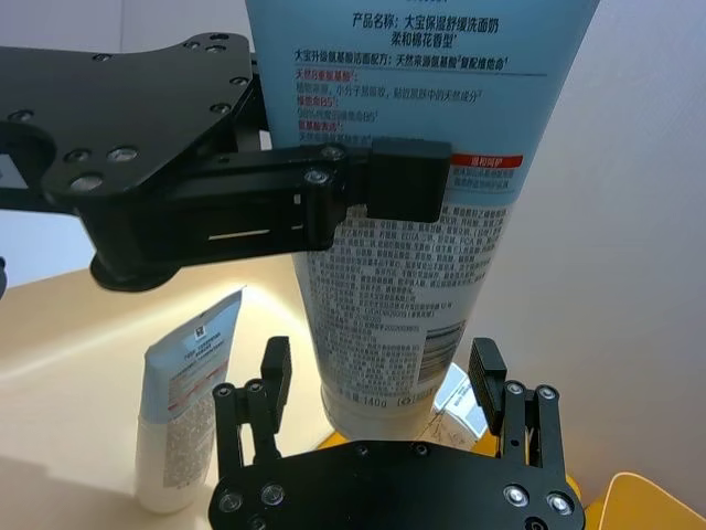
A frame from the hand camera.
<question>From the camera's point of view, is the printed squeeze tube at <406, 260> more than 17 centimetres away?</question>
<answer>no</answer>
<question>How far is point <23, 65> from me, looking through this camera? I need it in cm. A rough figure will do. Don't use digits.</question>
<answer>thirteen centimetres</answer>
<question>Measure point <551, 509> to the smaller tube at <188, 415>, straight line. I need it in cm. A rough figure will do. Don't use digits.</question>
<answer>twenty-three centimetres</answer>
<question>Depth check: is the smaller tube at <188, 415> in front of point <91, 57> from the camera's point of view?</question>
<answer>no</answer>
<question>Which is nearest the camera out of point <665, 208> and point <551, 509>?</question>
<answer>point <551, 509></answer>
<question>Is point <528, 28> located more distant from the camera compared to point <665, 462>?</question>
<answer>no</answer>
